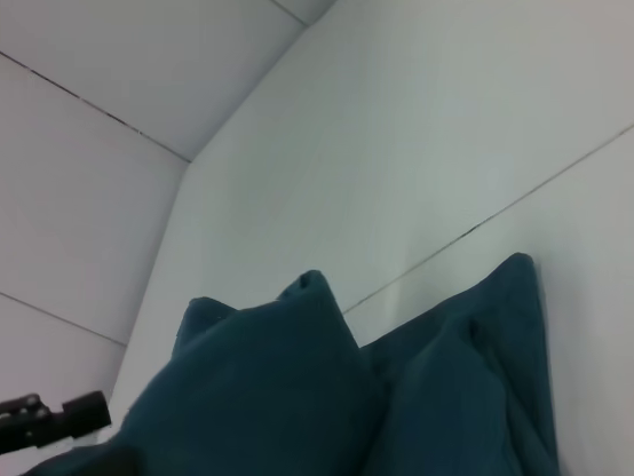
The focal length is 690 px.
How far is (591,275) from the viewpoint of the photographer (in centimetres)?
35.2

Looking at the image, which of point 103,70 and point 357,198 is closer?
point 357,198

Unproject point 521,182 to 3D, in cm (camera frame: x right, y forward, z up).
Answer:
(12.9, 43.7, 3.5)

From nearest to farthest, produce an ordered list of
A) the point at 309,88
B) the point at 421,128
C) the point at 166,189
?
the point at 421,128
the point at 309,88
the point at 166,189

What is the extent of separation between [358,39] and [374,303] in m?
0.431

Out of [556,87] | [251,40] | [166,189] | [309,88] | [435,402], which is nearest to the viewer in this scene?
[435,402]

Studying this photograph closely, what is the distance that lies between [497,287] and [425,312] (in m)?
0.066

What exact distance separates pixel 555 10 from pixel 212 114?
79.1 cm

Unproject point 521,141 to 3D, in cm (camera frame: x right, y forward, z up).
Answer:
(13.5, 45.8, 6.4)

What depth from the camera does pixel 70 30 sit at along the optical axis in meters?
1.080

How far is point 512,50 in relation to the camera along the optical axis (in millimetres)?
522

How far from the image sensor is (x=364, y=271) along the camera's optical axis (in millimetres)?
553

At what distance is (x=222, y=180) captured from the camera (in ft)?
3.493

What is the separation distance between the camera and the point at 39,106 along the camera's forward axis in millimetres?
1152

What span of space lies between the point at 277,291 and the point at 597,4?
37.9cm

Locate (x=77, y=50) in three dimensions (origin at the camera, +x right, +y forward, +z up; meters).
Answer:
(-0.375, 1.112, 0.293)

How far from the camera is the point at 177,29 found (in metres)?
1.066

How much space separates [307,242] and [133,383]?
1.330 feet

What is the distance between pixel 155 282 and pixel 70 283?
0.125 m

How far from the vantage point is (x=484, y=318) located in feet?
1.269

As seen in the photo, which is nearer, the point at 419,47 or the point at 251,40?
the point at 419,47

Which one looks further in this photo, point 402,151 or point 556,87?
point 402,151

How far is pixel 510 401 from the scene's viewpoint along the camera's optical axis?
1.127ft
